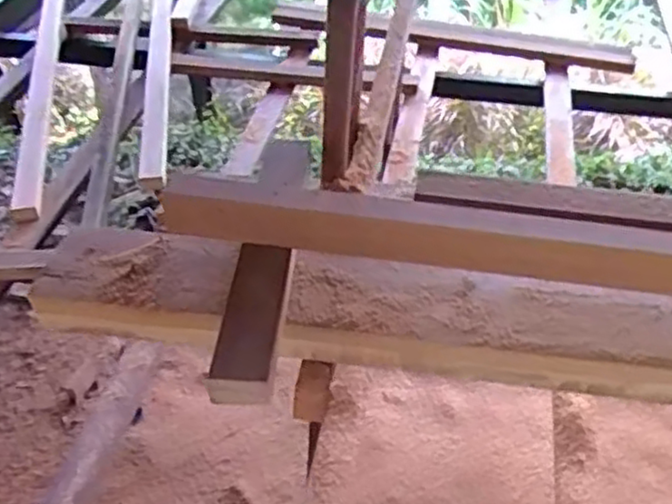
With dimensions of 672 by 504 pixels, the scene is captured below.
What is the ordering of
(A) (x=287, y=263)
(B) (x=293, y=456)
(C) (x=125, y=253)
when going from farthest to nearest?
(B) (x=293, y=456) > (C) (x=125, y=253) > (A) (x=287, y=263)

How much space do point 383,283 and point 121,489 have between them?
1.923 metres

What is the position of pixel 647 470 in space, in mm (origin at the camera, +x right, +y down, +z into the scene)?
(1058, 745, 2441)

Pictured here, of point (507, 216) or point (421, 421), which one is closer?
point (507, 216)

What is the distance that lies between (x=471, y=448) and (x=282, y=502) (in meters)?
0.684

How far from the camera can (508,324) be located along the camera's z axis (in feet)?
3.037

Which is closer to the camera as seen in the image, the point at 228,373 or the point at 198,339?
the point at 228,373

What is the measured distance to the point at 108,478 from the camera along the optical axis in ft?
8.417

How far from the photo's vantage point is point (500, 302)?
3.131ft

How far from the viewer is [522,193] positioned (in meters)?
1.116

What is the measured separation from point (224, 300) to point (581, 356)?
0.468 metres

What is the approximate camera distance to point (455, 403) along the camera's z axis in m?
2.671

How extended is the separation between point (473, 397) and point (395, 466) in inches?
15.67

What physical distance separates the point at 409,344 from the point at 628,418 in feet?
6.353

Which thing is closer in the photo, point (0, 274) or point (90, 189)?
point (0, 274)

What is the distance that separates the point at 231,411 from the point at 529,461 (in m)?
1.096

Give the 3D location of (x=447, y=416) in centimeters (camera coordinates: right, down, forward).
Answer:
(40.8, 60.1, 264.6)

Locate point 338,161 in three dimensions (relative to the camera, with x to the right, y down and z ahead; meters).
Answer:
(0.005, -0.145, 1.169)

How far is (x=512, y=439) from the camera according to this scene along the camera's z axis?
2538 millimetres

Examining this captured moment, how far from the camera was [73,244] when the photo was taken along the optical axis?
1.094 metres

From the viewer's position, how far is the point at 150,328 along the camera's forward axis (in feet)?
3.319

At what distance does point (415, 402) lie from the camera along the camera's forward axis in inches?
107.14

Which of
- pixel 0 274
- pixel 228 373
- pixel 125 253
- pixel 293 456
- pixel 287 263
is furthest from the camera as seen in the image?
pixel 293 456
